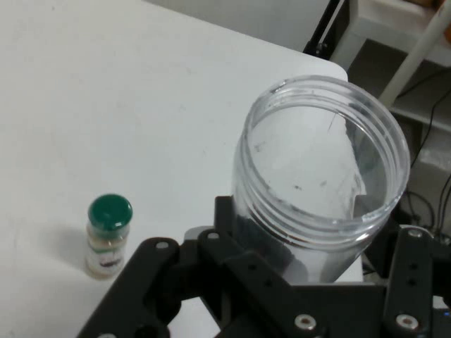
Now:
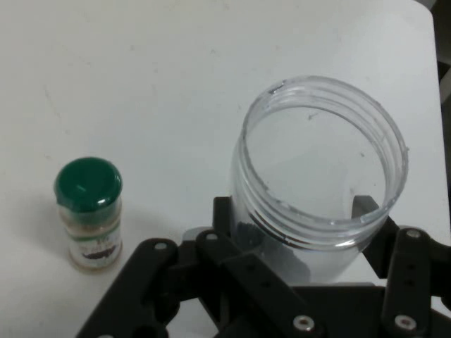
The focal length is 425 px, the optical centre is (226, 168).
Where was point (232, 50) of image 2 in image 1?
[197, 107]
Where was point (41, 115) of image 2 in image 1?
[53, 161]
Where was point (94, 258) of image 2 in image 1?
[107, 266]
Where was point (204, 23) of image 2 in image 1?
[174, 86]
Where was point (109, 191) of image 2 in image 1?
[124, 216]
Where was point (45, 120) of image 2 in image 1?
[57, 165]
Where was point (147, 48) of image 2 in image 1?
[131, 107]
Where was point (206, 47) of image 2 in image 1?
[177, 105]
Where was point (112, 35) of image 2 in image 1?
[103, 97]
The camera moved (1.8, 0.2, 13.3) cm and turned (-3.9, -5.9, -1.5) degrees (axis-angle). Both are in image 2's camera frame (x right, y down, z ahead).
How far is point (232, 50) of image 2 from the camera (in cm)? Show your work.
Same point in image 1: (197, 107)
Lens distortion: small
Without the rotation = (197, 107) rotated by (3.9, 5.9, 1.5) degrees = (243, 77)
Parallax in y = 77 - 50 = 27 px
Pixels from centre = 77 - 168 = -91 px
Depth = (focal length * move down - pixels from centre * move ahead) / parallax = (425 * 0.2 - (-91) * 13.3) / 27 = (85 - (-1210.3)) / 27 = 1295.3 / 27 = 48.0 cm
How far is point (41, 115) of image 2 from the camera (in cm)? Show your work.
Same point in image 1: (53, 161)
Lens distortion: small
Without the rotation = (53, 161) rotated by (3.9, 5.9, 1.5) degrees = (102, 129)
Parallax in x = 102 - 41 = 61 px
Pixels from centre = 102 - 226 = -124 px
Depth = (focal length * move right - pixels from centre * move ahead) / parallax = (425 * 1.8 - (-124) * 13.3) / 61 = (765 - (-1649.2)) / 61 = 2414.2 / 61 = 39.6 cm
